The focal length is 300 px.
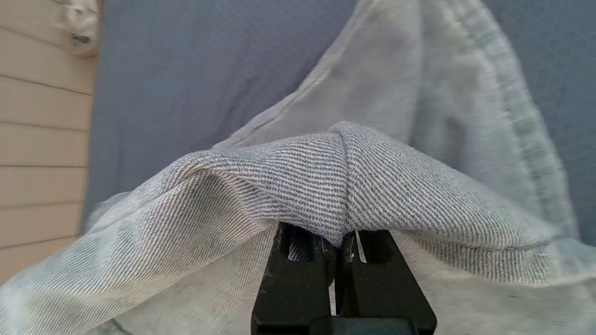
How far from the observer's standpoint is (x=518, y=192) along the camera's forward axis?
6.71 inches

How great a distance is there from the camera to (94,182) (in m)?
0.36

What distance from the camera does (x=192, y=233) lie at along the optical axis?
118 millimetres

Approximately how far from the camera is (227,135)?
25.2 centimetres

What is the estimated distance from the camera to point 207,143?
26.4cm

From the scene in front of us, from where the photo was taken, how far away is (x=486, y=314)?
16.3cm

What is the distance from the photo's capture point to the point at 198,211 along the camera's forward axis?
11.4 centimetres

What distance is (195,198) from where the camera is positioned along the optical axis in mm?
112

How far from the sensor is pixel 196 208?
0.11 m
